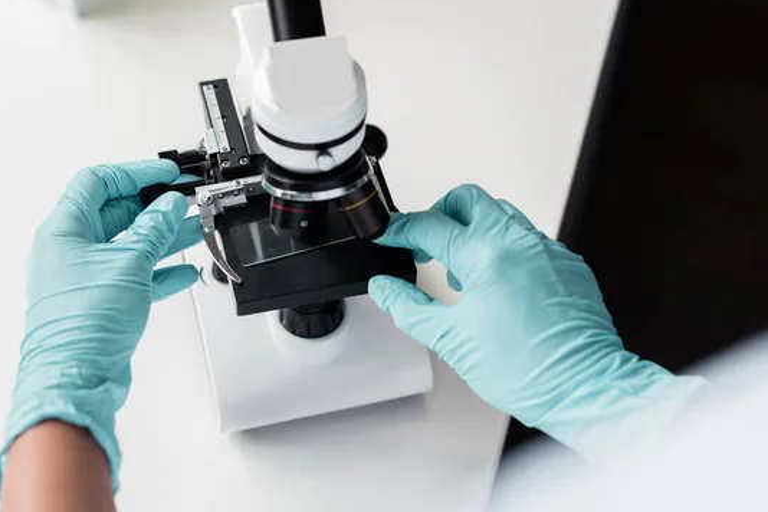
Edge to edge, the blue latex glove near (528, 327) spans 4 inches.
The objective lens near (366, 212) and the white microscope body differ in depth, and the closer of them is the objective lens.
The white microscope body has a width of 7 inches.
